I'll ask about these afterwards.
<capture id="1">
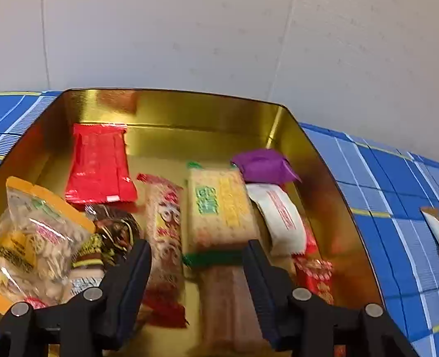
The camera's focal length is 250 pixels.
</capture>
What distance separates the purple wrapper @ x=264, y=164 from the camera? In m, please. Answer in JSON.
{"result_m": 0.239}

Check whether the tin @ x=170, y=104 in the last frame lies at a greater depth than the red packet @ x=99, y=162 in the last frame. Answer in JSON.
{"result": true}

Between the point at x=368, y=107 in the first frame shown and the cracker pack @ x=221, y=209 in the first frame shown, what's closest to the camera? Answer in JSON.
{"result": "cracker pack @ x=221, y=209 in the first frame shown"}

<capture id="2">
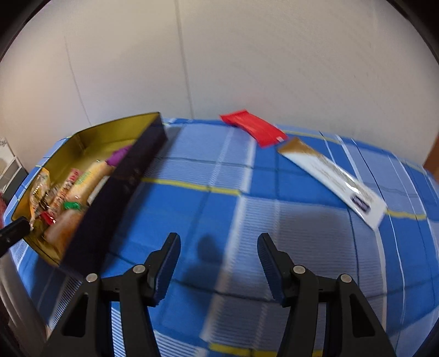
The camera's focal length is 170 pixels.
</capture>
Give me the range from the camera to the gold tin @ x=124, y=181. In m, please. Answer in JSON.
{"result_m": 0.178}

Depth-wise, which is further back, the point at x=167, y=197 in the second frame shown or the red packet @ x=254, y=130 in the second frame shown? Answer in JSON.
{"result": "red packet @ x=254, y=130 in the second frame shown"}

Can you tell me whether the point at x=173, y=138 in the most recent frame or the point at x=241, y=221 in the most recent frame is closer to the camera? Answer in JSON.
{"result": "point at x=241, y=221 in the most recent frame"}

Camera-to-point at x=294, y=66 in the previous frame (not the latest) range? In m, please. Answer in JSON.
{"result_m": 0.368}

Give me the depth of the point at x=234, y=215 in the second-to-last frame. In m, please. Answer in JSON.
{"result_m": 0.192}

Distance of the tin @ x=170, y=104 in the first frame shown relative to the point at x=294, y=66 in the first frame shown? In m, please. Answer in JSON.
{"result_m": 0.218}

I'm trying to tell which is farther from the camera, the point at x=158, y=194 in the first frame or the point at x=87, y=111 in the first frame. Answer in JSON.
{"result": "point at x=87, y=111 in the first frame"}

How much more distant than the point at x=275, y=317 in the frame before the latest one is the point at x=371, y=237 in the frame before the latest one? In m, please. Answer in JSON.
{"result_m": 0.166}

